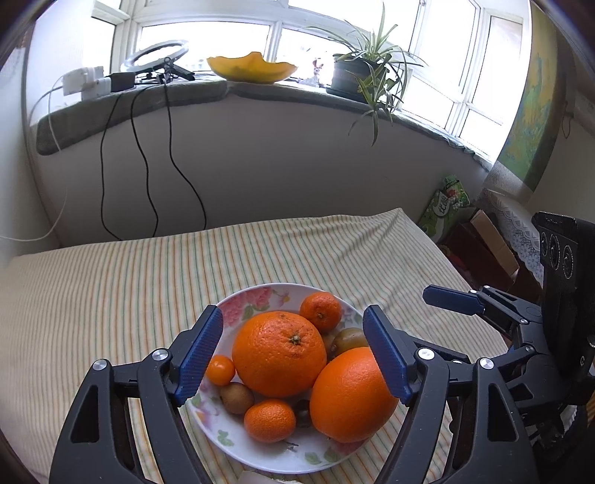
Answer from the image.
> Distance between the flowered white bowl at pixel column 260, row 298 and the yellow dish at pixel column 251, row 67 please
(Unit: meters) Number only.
0.378
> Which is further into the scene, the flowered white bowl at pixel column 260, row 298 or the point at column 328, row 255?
point at column 328, row 255
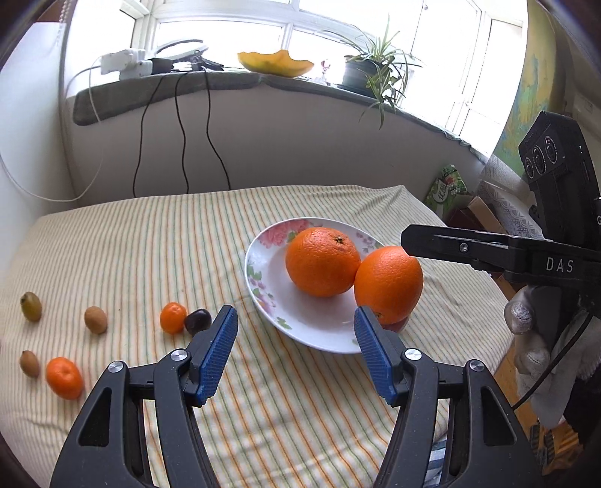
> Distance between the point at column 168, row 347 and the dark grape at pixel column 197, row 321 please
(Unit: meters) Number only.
0.039
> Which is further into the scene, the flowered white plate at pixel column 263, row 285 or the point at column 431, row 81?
point at column 431, row 81
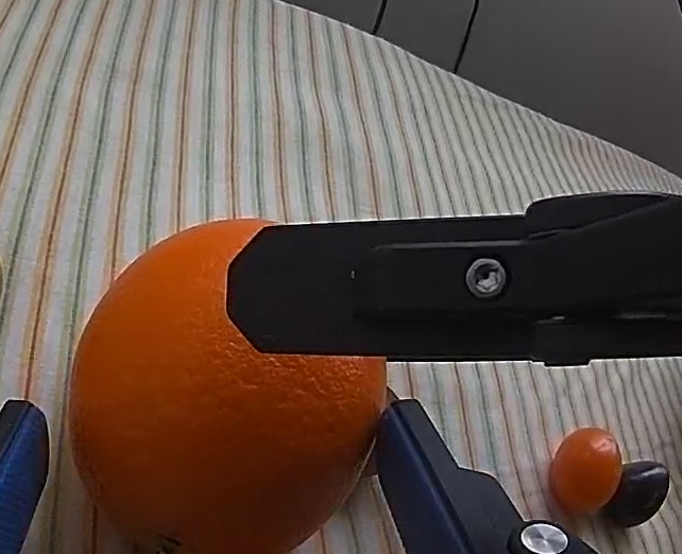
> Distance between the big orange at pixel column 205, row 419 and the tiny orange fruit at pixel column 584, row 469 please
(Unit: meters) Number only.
0.147
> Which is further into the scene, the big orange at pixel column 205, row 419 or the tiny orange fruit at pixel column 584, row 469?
tiny orange fruit
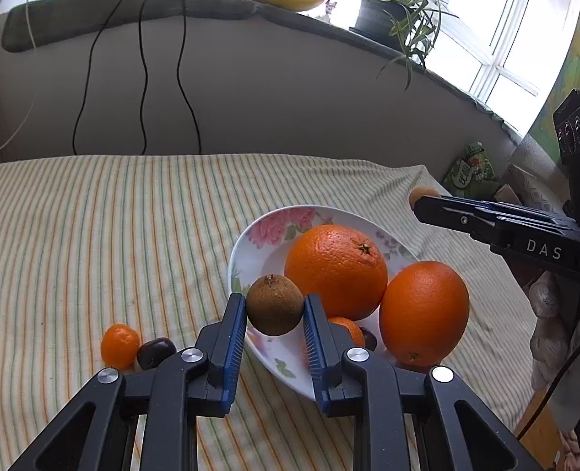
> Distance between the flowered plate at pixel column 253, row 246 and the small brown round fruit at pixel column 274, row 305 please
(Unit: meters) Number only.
0.103
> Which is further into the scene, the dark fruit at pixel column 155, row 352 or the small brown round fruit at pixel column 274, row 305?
dark fruit
